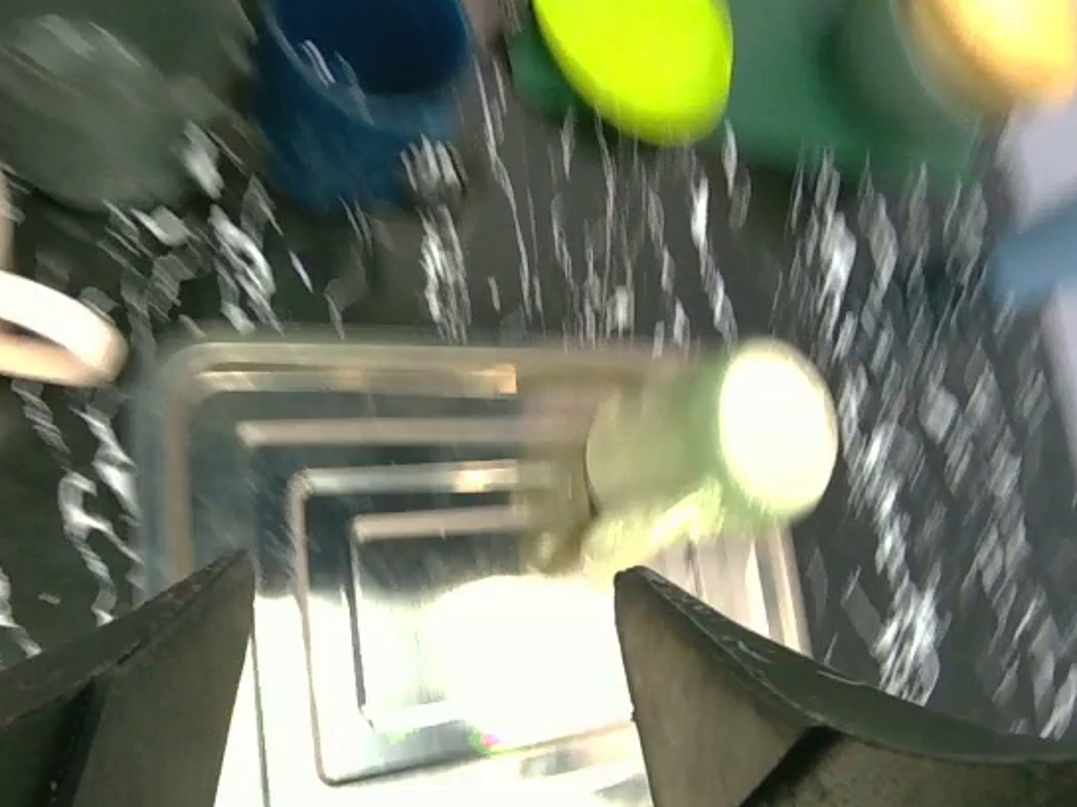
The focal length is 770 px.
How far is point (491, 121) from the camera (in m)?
0.423
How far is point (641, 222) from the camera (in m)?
0.459
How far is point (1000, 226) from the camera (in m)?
0.645
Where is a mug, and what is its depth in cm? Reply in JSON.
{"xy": [358, 72], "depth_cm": 36.1}
